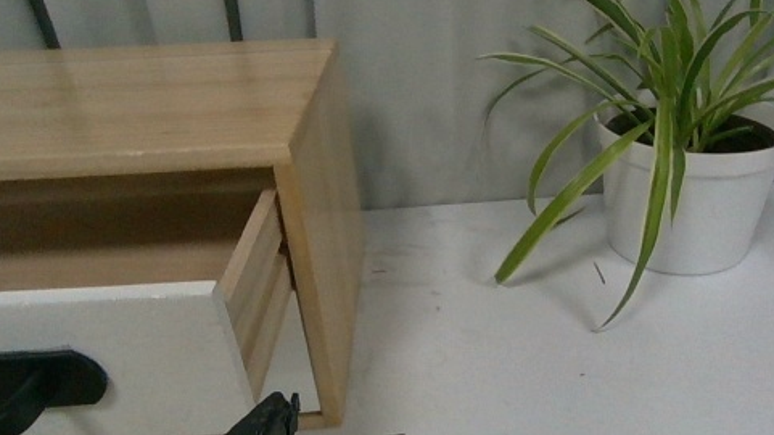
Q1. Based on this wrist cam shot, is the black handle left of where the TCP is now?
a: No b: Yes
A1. b

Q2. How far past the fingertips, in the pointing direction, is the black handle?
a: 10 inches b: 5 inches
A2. b

